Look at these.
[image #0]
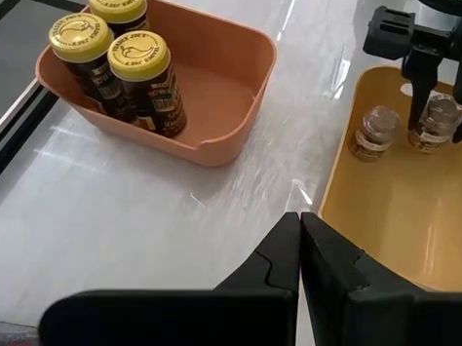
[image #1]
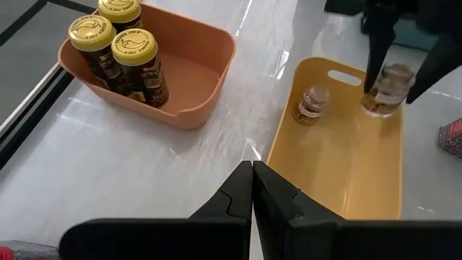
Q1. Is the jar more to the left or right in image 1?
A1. left

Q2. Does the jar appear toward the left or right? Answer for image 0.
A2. left

